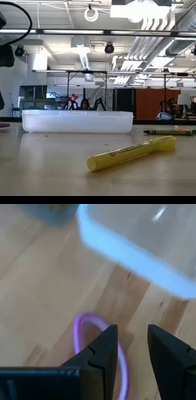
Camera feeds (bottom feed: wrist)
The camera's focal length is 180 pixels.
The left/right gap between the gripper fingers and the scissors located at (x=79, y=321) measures 4.3cm to the left.
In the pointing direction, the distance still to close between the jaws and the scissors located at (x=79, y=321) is 3.5cm.
